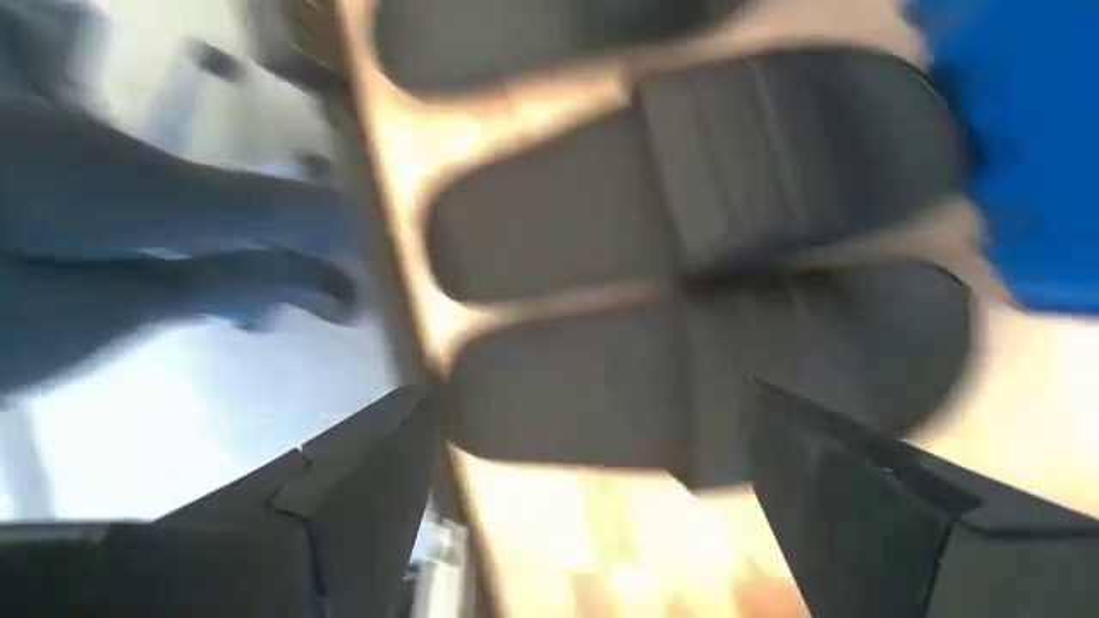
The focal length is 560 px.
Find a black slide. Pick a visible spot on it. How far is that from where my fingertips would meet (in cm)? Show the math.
Where the fingertips would meet: at (601, 401), depth ~ 10.9 cm
Black slide: at (777, 151), depth ~ 25.0 cm
Forward = object depth - fingertip depth = 25.0 - 10.9 = 14.1 cm
Right of the fingertips ~ 9.4 cm
Down from the fingertips ~ -8.9 cm
Total distance = sqrt(forward**2 + right**2 + down**2) = sqrt(14.1**2 + 9.4**2 + (-8.9)**2) = 19.1 cm
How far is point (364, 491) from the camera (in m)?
0.065
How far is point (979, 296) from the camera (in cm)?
27.8
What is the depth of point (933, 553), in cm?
5.8
